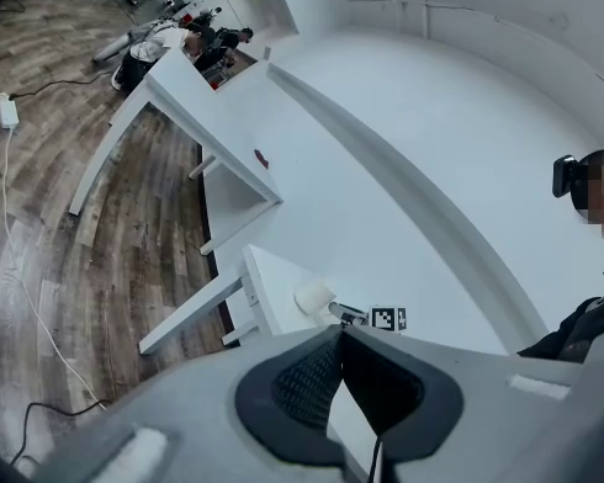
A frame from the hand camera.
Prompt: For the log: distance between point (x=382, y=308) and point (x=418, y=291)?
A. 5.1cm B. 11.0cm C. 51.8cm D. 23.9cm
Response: C

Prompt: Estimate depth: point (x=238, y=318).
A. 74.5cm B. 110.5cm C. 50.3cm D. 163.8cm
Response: B

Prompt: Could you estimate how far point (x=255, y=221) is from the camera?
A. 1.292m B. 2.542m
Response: A

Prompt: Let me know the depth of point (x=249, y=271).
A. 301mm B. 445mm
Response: B

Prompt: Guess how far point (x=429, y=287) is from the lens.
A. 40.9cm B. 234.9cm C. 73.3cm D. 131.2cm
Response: C

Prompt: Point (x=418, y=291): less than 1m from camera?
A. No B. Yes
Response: B

